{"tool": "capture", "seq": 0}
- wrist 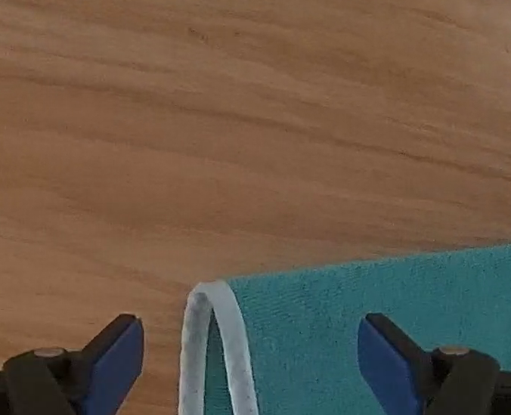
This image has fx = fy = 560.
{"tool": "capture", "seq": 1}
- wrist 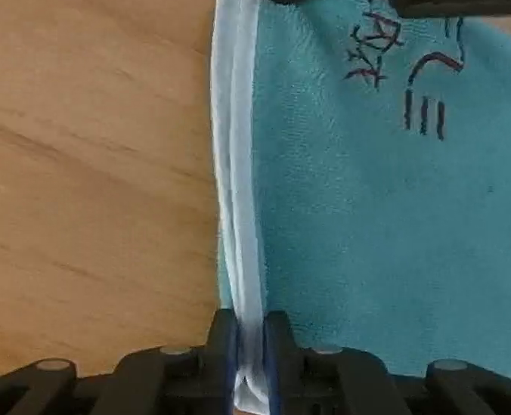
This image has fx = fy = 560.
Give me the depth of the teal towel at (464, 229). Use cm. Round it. 22 centimeters.
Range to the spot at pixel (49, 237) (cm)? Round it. 17 centimeters.
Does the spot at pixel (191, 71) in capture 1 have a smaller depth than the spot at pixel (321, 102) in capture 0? Yep.
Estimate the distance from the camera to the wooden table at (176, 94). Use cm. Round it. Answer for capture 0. 22 centimeters.
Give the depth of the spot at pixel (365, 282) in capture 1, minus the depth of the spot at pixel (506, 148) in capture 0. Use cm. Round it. -6 centimeters.
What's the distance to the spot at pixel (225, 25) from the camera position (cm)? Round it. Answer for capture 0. 24 centimeters.
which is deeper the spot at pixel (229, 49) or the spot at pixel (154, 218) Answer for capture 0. The spot at pixel (229, 49).
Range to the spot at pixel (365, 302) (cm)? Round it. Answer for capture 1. 19 centimeters.
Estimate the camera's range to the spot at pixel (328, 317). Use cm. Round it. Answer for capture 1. 19 centimeters.
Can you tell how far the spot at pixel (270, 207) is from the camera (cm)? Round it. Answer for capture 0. 22 centimeters.
